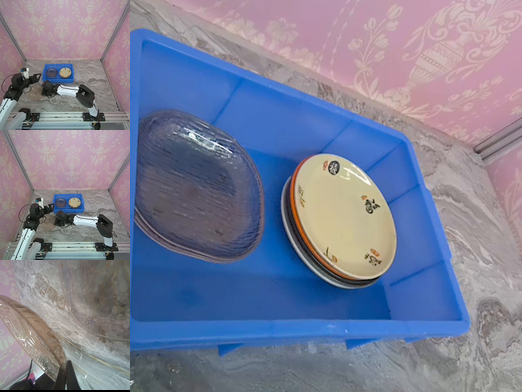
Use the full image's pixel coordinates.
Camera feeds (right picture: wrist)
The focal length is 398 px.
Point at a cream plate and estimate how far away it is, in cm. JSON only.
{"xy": [345, 212], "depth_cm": 49.2}
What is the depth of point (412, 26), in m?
0.64
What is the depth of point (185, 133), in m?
0.41
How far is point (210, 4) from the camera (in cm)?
55.9
